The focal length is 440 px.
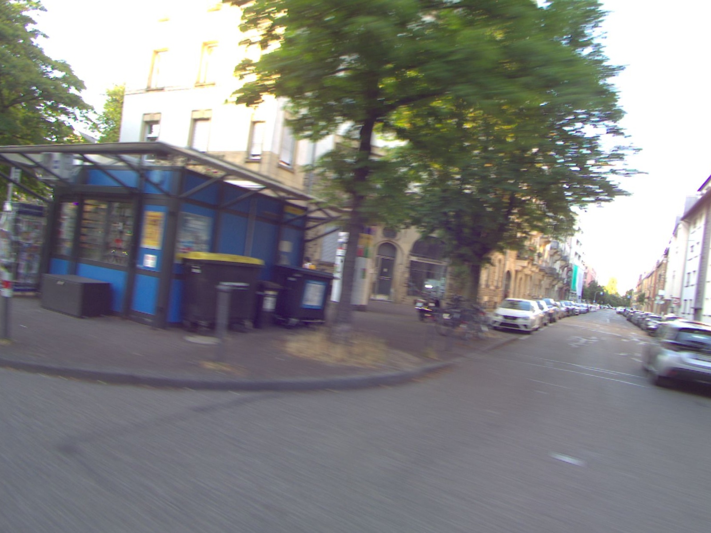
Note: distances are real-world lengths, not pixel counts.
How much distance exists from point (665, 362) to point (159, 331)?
33.4ft

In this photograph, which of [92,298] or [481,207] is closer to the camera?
[92,298]

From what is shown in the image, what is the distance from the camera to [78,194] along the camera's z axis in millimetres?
8710

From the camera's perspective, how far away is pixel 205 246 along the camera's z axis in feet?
26.8

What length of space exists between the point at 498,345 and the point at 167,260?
9496 mm

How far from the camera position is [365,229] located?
784 cm

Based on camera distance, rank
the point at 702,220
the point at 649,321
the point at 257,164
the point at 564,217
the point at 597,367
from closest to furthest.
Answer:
1. the point at 597,367
2. the point at 564,217
3. the point at 257,164
4. the point at 649,321
5. the point at 702,220

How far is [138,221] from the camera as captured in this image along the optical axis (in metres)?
7.95

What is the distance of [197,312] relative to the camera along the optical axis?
7.47m

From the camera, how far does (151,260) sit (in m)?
7.74

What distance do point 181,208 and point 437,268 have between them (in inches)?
820

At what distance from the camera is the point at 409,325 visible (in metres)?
14.2

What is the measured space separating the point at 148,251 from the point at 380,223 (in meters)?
4.03

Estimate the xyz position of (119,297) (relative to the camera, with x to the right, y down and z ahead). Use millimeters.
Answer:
(-4226, 536, 8141)

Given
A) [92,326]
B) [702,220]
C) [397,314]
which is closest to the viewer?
[92,326]

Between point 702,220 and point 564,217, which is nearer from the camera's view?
point 564,217

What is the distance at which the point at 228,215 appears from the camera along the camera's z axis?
855 cm

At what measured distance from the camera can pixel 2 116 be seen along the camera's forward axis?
42.8ft

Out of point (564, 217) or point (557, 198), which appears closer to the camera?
point (557, 198)

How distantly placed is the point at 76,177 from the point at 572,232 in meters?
15.2

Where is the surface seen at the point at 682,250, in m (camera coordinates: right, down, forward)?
(37.42, -1.77, 48.06)

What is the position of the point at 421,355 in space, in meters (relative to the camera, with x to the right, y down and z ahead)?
(1.29, 1.70, 8.51)

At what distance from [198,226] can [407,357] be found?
4.37 meters
